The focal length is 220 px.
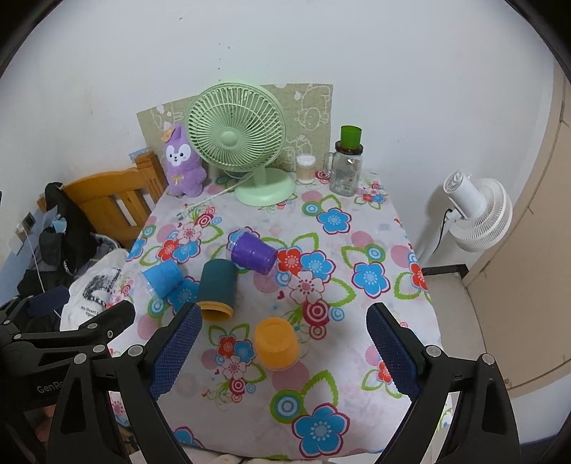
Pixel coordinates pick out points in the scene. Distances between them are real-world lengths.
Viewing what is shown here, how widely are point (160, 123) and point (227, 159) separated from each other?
343 millimetres

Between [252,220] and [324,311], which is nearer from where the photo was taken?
[324,311]

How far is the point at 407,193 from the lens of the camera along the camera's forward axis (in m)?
0.732

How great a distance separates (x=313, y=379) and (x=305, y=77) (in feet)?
2.206

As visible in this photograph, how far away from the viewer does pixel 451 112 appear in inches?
18.34

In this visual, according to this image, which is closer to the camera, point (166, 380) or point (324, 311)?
point (166, 380)

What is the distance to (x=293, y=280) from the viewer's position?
421 millimetres

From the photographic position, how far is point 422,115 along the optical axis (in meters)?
0.499

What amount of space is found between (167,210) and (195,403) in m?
0.530

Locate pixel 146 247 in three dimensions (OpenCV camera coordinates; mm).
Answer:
(-363, 8, 502)

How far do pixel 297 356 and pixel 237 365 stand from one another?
100 millimetres

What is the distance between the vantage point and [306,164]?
58.0 cm

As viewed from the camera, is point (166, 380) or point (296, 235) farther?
point (296, 235)

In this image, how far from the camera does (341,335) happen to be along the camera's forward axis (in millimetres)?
341

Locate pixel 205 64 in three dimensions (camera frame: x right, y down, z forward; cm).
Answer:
(-21.1, -48.2, 41.4)

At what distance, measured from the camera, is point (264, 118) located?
0.359 metres

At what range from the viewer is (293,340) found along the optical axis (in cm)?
27.1

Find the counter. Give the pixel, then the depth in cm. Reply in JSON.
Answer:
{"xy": [357, 410], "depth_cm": 25.2}
